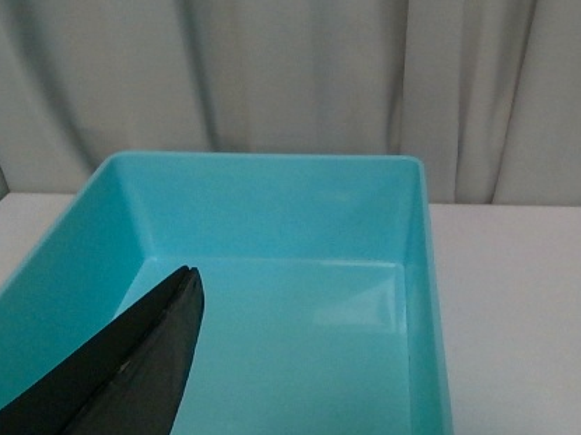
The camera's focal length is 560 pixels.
1. How far must the end effector travel sideways and vertically to aim directly at the rectangular turquoise plastic bin at column 317, row 382 in m? Leave out the unit. Count right and down as positive.
[-0.042, +0.247]
2. With 0.07m more along my pointing direction, would I still be short of the rectangular turquoise plastic bin at column 317, row 382? (yes/no)
yes
